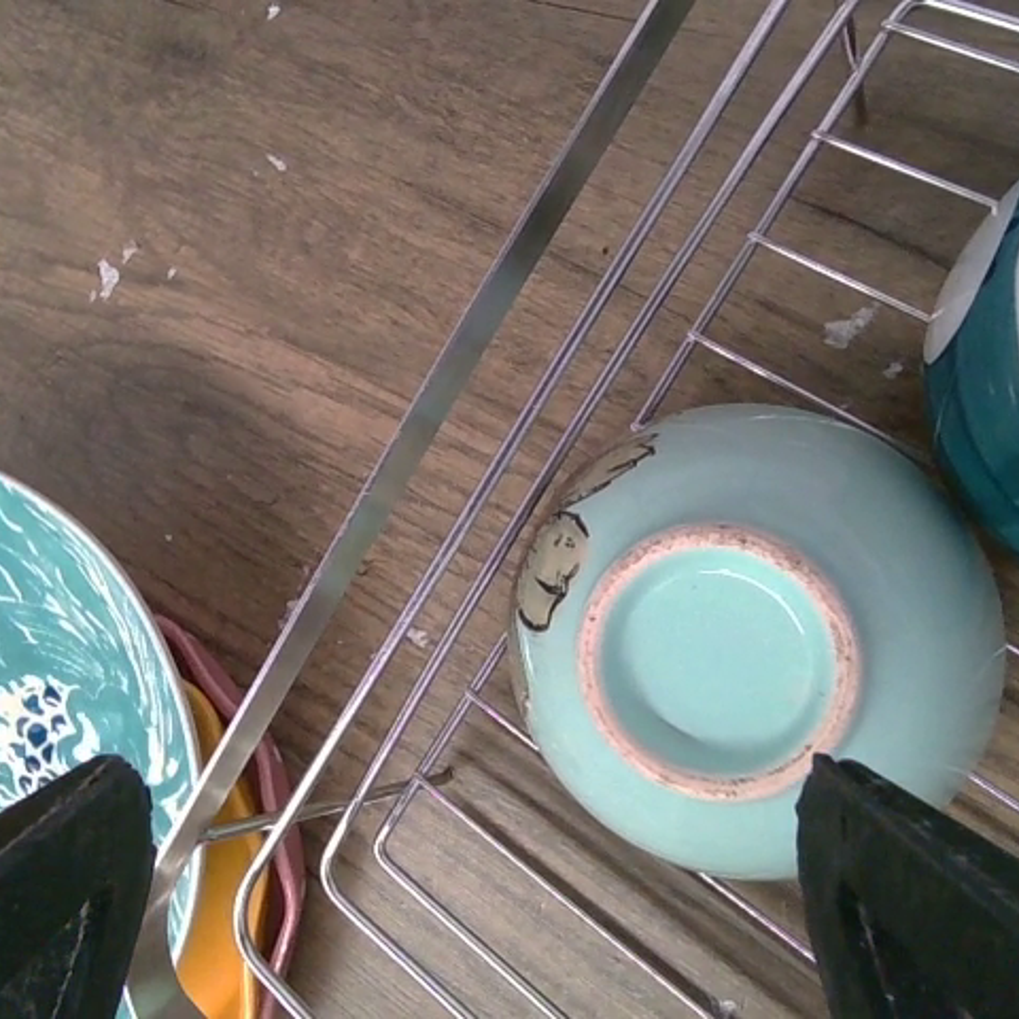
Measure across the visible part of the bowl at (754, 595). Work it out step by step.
True span ≈ 10.8 cm
Opposite edges: (534, 736), (972, 536)
Span in the image = √((972 − 534)² + (736 − 536)²) = 482 px
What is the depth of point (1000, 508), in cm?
16.5
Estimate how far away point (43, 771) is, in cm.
26.9
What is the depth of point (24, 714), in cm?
27.0
